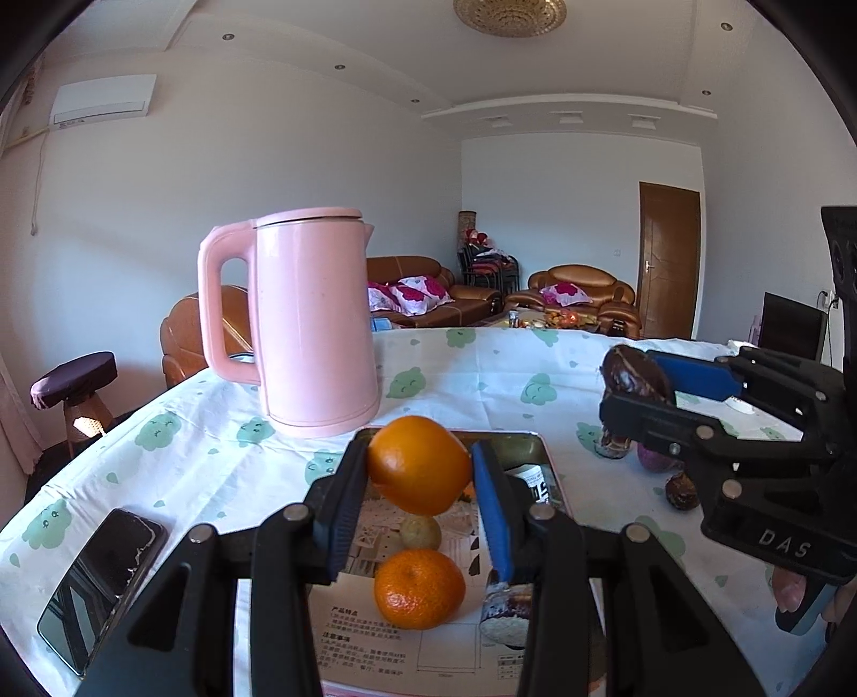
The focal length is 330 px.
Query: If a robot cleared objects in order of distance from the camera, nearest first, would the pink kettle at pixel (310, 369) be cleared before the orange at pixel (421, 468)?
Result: no
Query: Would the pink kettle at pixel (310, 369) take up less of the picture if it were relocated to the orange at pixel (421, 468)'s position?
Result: no
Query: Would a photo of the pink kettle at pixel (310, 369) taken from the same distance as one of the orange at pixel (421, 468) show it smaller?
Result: no
